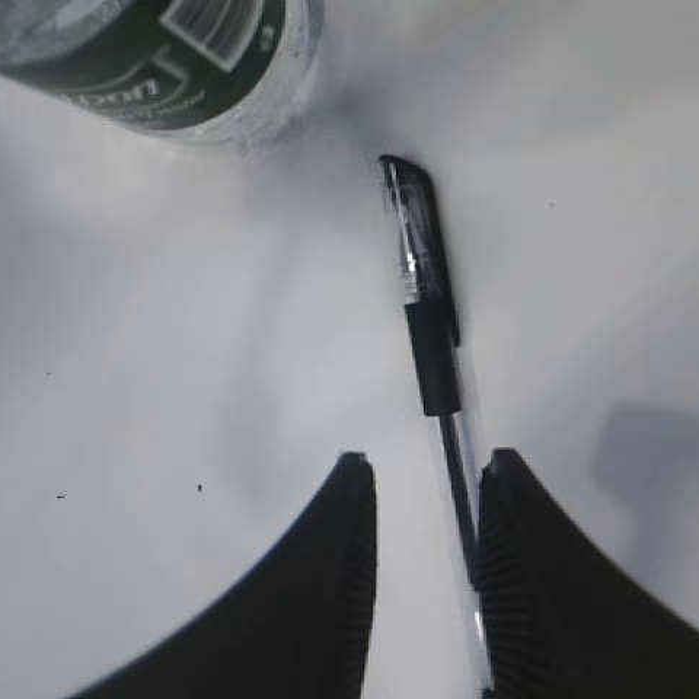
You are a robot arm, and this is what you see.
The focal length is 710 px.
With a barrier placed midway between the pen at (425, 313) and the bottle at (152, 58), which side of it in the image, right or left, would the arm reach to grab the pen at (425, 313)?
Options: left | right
right

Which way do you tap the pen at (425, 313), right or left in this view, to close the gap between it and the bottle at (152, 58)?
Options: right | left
left

